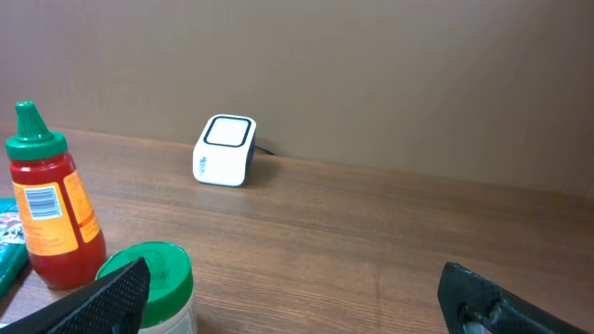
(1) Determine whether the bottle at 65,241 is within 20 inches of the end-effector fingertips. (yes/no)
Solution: yes
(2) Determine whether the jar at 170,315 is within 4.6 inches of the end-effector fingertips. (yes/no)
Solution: no
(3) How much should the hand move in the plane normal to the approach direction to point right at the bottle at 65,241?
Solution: left 8.3 inches, then down 4.1 inches
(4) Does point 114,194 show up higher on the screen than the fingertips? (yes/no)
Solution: yes
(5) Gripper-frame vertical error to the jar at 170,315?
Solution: down 4.2 inches
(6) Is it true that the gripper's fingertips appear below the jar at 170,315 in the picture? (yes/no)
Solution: no
